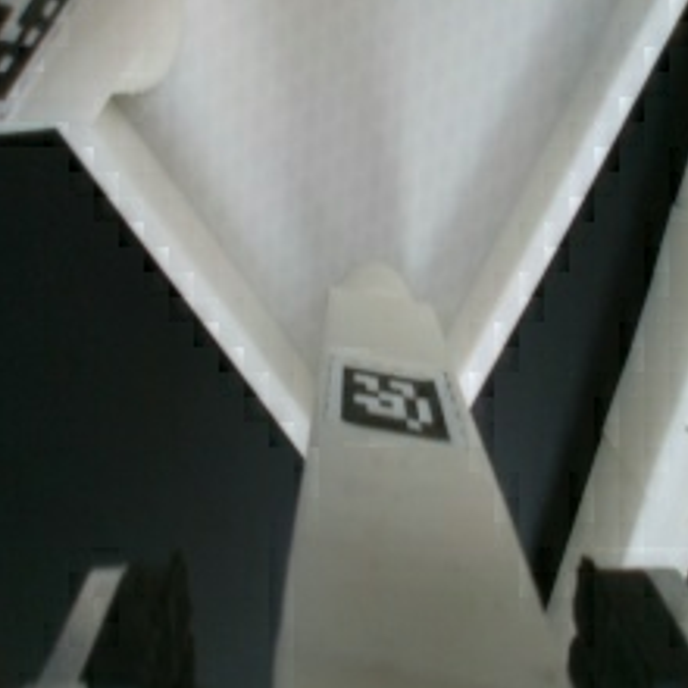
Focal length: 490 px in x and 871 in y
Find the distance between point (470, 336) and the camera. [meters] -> About 0.162 m from the camera.
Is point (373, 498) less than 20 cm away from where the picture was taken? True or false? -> True
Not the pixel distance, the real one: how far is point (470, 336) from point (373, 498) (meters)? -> Around 0.084 m.
